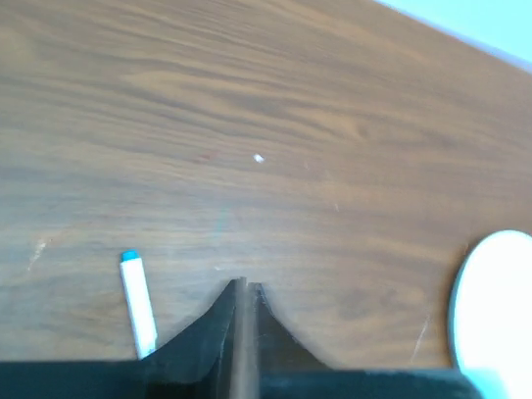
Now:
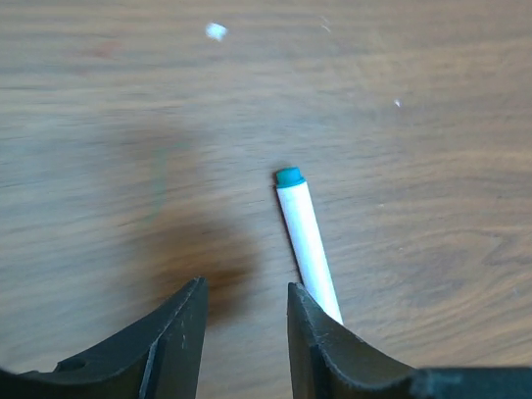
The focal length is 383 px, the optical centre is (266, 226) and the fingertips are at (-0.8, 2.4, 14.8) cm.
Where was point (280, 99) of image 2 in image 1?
[283, 194]
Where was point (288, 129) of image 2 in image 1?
[286, 209]
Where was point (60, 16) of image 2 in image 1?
[193, 138]
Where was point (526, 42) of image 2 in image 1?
[398, 189]
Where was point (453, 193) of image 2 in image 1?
[363, 258]
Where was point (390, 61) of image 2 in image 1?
[334, 186]
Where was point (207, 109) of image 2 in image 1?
[249, 191]
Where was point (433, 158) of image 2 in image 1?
[353, 237]
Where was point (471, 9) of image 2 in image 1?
[371, 169]
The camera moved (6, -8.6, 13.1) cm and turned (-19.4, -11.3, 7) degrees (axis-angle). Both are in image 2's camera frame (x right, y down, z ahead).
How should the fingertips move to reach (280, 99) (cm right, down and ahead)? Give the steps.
Match in image 1: (283, 194)
Lens distortion: small
Without the rotation = (283, 194) rotated by (19.4, 11.3, -7) degrees = (353, 44)
Shift in x = 353 - 280 = 73 px
Pixels from centre = 353 - 266 = 87 px
Depth = (focal length * move right - pixels from centre * move ahead) / shift = (383 * 6 - 87 * 13.1) / 73 = (2298 - 1139.7) / 73 = 1158.3 / 73 = 15.9 cm
Right of the camera = (x - centre x) * depth / focal length = (280 - 266) * 15.9 / 383 = 0.6 cm
Down from the camera = (y - centre y) * depth / focal length = (99 - 226) * 15.9 / 383 = -5.3 cm
From the fingertips = (right, down, depth) - fingertips = (0.6, -5.3, 15.9) - (-0.8, 2.4, 14.8) = (1.4, -7.7, 1.1) cm
Between the fingers? no
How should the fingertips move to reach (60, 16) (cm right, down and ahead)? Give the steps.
Match in image 1: (193, 138)
Lens distortion: small
Without the rotation = (193, 138) rotated by (19.4, 11.3, -7) degrees = (245, -6)
Shift in x = 245 - 60 = 185 px
Pixels from centre = 245 - 266 = -21 px
Depth = (focal length * move right - pixels from centre * move ahead) / shift = (383 * 6 - (-21) * 13.1) / 185 = (2298 - (-275.1)) / 185 = 2573.1 / 185 = 13.9 cm
Right of the camera = (x - centre x) * depth / focal length = (60 - 266) * 13.9 / 383 = -7.5 cm
Down from the camera = (y - centre y) * depth / focal length = (16 - 226) * 13.9 / 383 = -7.6 cm
From the fingertips = (right, down, depth) - fingertips = (-7.5, -7.6, 13.9) - (-0.8, 2.4, 14.8) = (-6.7, -10.0, -0.9) cm
Between the fingers? no
